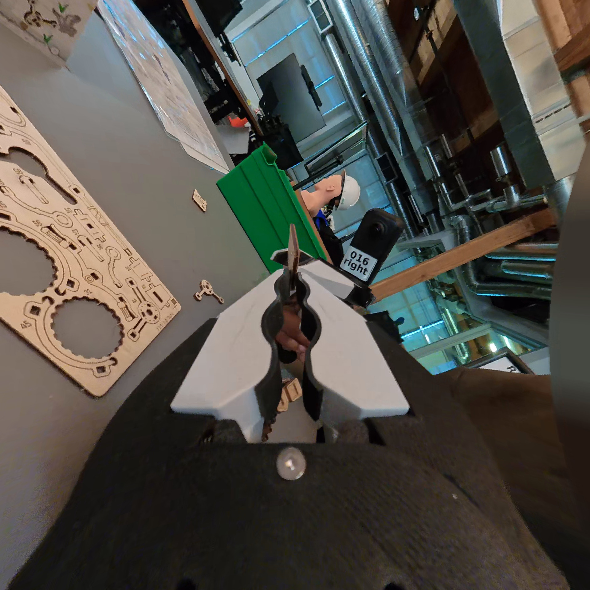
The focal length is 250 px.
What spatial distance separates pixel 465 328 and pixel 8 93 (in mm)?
5644

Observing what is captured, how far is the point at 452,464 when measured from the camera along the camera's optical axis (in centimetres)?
5.4

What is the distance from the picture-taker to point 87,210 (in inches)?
6.06

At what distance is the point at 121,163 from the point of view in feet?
0.69

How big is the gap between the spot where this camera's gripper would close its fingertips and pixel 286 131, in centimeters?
330.7

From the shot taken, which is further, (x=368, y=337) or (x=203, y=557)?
(x=368, y=337)

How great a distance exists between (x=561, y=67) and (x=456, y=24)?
146.2 cm

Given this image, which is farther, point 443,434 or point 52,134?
point 52,134

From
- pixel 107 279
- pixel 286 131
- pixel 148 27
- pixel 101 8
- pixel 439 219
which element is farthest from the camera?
pixel 439 219

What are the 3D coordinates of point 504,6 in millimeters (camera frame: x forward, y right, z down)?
(1815, 1533, -2117)

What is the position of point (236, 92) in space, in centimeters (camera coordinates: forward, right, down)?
(213.7, -50.5, -175.2)

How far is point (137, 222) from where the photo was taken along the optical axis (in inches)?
7.67

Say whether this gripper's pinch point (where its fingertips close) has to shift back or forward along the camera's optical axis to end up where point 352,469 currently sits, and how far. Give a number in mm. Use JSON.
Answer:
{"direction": "back", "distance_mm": 103}

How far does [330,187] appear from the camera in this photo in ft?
5.39

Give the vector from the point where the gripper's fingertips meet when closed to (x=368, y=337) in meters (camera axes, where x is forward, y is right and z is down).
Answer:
(-0.066, 0.026, 0.029)

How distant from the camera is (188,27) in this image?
67.01 inches

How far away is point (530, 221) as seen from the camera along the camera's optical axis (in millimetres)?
2462

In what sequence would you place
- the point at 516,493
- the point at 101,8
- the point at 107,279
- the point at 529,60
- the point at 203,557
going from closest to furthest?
the point at 203,557, the point at 107,279, the point at 516,493, the point at 101,8, the point at 529,60

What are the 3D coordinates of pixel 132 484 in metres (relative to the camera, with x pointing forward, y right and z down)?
(0.050, -0.033, 0.038)

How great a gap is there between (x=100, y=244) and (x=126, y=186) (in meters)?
0.08

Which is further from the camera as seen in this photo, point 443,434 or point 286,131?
point 286,131

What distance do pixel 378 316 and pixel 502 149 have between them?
1932mm

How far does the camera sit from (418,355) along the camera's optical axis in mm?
3697

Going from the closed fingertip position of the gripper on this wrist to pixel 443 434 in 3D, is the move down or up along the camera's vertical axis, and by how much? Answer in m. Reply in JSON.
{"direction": "down", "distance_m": 0.048}

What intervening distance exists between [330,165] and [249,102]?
2.31 metres

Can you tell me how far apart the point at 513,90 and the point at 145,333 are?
119.50 inches

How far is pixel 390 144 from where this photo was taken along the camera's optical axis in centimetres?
487.6
